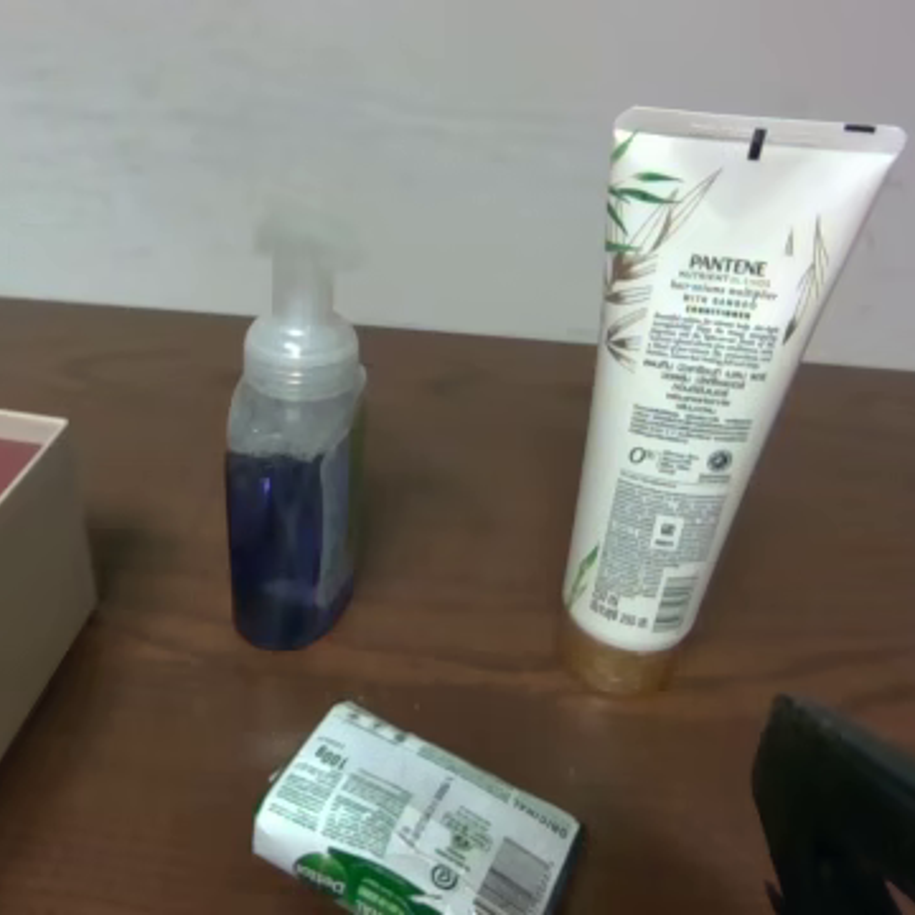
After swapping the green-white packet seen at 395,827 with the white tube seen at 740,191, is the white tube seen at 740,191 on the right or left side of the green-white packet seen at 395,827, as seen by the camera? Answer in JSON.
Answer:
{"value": "left"}
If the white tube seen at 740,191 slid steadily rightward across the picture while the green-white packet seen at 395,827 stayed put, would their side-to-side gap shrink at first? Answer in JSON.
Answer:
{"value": "no"}
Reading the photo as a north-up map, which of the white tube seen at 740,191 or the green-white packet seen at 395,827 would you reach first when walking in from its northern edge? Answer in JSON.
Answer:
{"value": "the white tube"}
